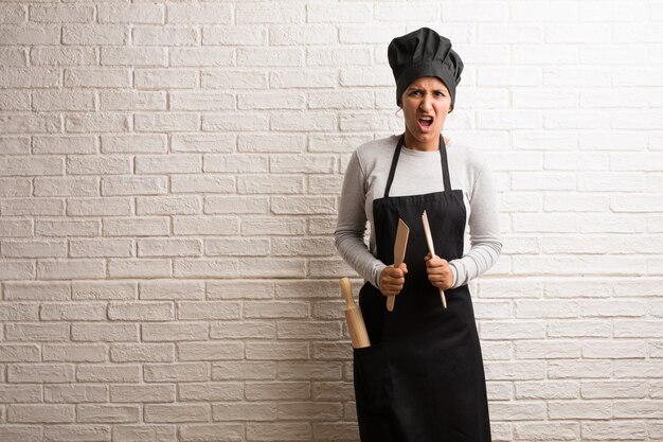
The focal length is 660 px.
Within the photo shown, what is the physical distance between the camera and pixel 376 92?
263 centimetres

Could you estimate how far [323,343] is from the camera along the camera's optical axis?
8.78ft

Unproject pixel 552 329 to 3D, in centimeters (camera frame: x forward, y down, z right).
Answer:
(266, 43, 88)

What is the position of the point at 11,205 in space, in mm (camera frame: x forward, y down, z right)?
(2652, -64, -1281)

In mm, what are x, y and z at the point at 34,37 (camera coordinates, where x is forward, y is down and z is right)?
(2641, -729, -1183)

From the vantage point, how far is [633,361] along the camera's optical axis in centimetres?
266

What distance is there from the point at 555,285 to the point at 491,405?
543mm

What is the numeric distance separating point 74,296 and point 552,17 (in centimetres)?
220

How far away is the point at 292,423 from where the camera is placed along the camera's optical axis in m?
2.67

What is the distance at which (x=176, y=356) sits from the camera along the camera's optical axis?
105 inches

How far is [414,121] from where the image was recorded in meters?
2.19

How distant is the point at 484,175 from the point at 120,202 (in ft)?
4.69

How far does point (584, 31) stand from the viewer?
104 inches

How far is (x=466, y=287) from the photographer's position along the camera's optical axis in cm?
227

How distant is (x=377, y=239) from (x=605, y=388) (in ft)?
3.93

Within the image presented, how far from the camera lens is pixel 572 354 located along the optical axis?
266cm

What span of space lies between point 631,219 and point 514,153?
54 centimetres

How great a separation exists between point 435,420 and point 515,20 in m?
1.57
